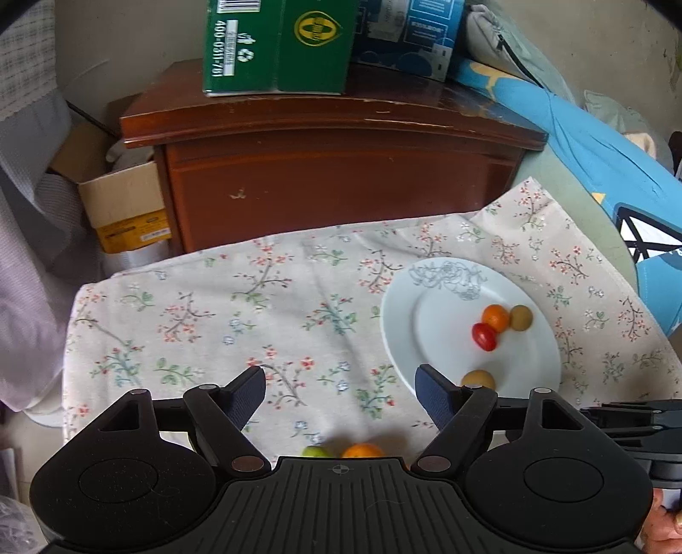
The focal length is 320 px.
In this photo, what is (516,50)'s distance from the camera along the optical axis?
312 mm

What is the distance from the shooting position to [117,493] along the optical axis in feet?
0.136

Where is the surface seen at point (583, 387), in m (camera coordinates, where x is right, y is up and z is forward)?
(0.263, -0.102, 0.263)

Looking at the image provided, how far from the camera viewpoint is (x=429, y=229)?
1.301 feet

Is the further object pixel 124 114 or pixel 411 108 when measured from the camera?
pixel 411 108

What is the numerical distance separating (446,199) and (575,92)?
76.0 cm

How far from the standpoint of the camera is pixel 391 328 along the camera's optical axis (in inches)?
10.76

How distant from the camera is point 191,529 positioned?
0.038 metres

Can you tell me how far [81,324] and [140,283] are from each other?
0.078 meters

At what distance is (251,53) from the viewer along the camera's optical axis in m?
0.178

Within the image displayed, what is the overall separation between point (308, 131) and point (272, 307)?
0.161 meters

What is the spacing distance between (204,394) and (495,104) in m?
0.500

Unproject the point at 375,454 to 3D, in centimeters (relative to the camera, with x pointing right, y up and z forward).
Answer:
(2.2, -10.5, 19.0)

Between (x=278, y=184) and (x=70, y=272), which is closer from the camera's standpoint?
(x=278, y=184)

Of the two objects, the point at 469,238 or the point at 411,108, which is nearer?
the point at 411,108

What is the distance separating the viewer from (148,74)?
41.8 cm

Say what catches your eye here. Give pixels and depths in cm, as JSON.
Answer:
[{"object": "cardboard box", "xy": [124, 205], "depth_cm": 33.9}, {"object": "green fruit", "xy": [314, 451], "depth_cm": 19.2}, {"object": "brown wooden cabinet", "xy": [333, 171], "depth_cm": 29.8}, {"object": "white plate", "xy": [439, 341], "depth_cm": 28.4}, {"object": "green carton", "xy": [277, 47], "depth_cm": 18.0}, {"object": "orange", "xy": [362, 450], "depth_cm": 19.3}]

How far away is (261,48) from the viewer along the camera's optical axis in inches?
6.96
